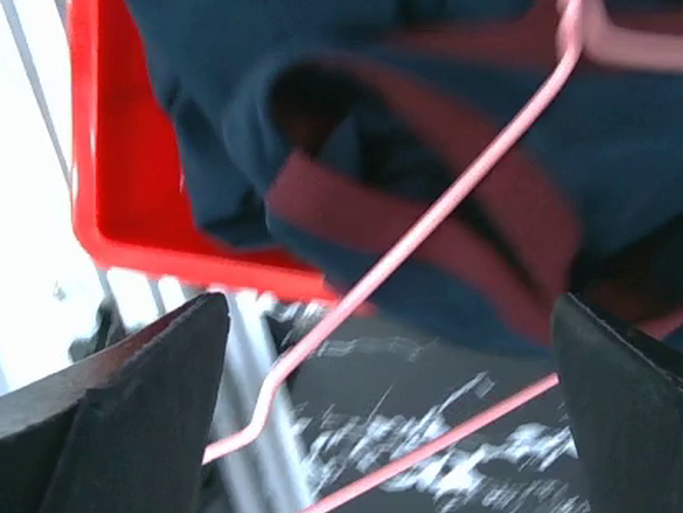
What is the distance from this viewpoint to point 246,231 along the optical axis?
28.1 cm

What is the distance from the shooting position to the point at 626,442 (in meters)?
0.099

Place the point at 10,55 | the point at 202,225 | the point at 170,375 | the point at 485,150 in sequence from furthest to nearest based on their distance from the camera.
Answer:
the point at 10,55 → the point at 202,225 → the point at 485,150 → the point at 170,375

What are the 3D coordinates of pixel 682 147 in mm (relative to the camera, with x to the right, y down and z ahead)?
(91, -29, 164)

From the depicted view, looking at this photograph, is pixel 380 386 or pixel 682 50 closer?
pixel 682 50

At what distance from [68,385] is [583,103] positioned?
0.132 meters

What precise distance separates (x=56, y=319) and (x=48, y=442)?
1.191 feet

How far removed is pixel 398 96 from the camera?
0.175 m

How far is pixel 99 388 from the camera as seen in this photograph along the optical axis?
0.091 metres

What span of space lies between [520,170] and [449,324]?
0.196 feet

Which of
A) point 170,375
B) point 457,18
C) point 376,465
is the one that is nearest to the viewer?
point 170,375

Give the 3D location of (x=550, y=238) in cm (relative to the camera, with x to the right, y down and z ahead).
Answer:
(5.5, -0.5, 16.6)

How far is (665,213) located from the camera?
7.09 inches

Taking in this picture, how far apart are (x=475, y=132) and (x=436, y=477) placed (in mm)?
299

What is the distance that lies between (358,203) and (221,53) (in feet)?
0.276

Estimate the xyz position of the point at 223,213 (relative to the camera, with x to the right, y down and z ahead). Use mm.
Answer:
(-48, -18, 271)

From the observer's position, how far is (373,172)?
18.5cm

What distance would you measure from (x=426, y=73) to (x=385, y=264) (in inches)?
2.12

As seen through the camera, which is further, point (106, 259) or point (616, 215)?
point (106, 259)

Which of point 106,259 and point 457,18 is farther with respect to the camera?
point 106,259

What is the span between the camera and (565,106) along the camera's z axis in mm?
161

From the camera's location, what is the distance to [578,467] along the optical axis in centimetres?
39.0

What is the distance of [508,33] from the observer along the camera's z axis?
171mm
